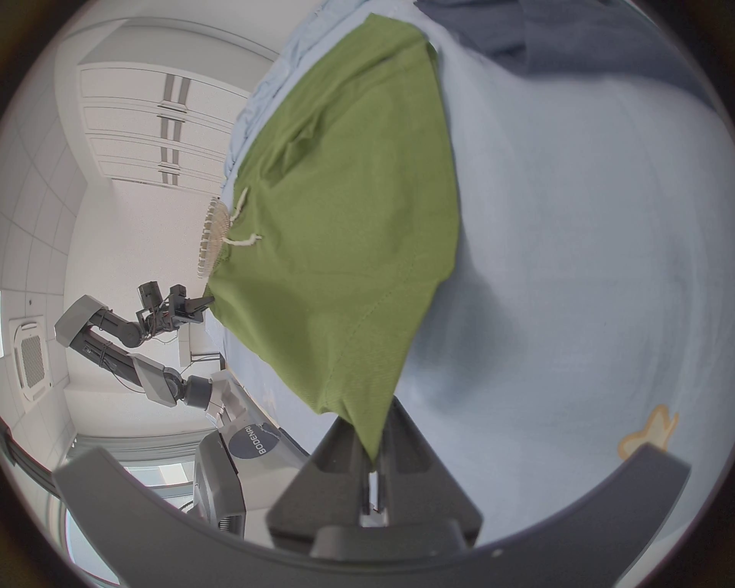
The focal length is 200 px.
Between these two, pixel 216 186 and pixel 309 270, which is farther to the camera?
pixel 216 186

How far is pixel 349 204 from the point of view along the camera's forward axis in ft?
0.448

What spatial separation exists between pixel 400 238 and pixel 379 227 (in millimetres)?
16

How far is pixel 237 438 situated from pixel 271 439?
0.058 metres

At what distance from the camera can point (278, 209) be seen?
0.211 metres

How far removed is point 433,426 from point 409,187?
5.32 inches

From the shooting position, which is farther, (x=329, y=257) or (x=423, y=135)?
(x=329, y=257)

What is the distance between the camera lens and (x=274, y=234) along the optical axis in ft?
0.703

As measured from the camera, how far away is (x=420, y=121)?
0.098m

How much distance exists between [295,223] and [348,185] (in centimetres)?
7.5

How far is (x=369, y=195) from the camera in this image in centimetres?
12.2

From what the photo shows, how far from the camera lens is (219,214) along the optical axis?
0.488 meters

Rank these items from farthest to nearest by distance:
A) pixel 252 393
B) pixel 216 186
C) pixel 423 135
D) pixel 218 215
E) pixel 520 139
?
pixel 216 186
pixel 218 215
pixel 252 393
pixel 423 135
pixel 520 139

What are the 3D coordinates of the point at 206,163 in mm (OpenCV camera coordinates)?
(-1521, -1246, 1334)

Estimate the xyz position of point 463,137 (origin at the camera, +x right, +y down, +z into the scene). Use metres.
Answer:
(0.053, -0.087, 0.084)

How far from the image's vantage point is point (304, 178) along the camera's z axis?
17.3cm

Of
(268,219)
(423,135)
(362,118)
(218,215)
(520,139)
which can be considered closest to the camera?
(520,139)

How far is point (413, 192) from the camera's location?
0.103m

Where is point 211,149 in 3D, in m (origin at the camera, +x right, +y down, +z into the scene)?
(-1.338, -1.257, 1.186)

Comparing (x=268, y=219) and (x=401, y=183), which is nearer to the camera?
(x=401, y=183)

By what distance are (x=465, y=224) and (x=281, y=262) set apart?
0.578 ft

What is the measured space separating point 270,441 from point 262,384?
0.087 meters

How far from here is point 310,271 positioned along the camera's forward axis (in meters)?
0.164
